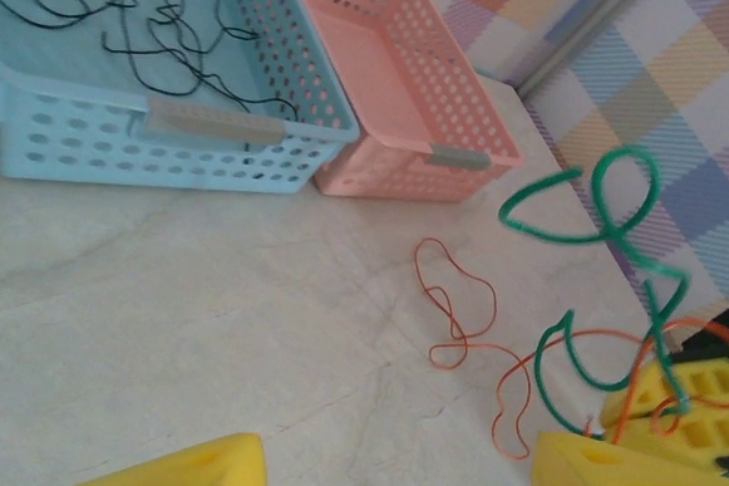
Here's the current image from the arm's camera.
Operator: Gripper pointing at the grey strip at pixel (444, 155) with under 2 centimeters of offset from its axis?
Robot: Nope
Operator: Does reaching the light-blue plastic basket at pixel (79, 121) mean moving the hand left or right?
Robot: Left
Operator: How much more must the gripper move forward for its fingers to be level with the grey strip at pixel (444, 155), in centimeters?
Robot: About 33.6 centimeters
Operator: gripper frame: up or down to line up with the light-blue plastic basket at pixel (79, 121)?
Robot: Up
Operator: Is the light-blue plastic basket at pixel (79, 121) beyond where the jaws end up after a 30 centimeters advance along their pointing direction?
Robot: Nope
